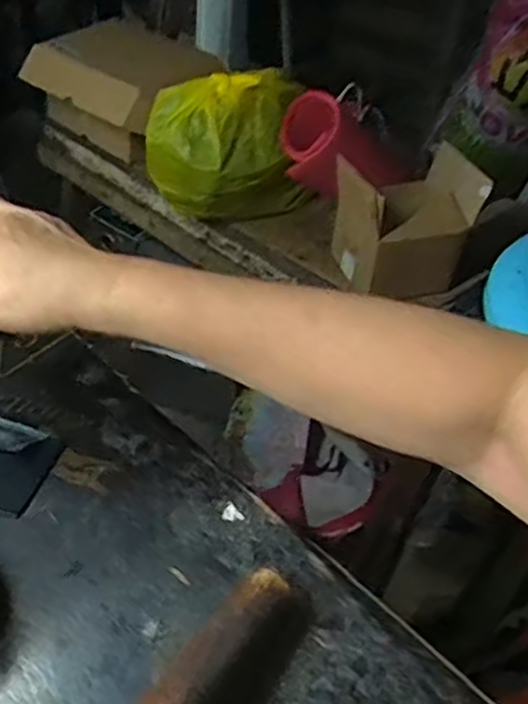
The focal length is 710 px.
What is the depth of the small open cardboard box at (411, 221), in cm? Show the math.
Edge pixels: (337, 189), (492, 189)
Real size ≈ 21.3 cm
Apparent size = 492 − 337 = 155 px
Distance = focal length × real size ÷ apparent size = 710 × 21.3 ÷ 155 = 97.6 cm
